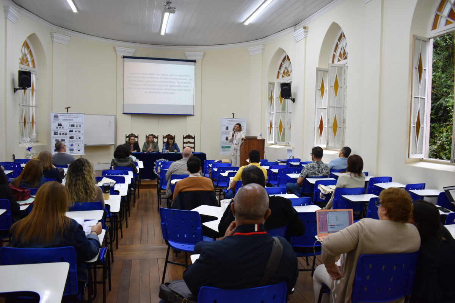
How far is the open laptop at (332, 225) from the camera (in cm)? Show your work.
Edge pixels: (316, 223), (353, 223)
Real size: about 27.0 cm
Size in the image = 353 - 316 = 37 px
Focal length: about 350 px
Distance = focal length * real size / size in the image = 350 * 27.0 / 37 = 255.4 cm
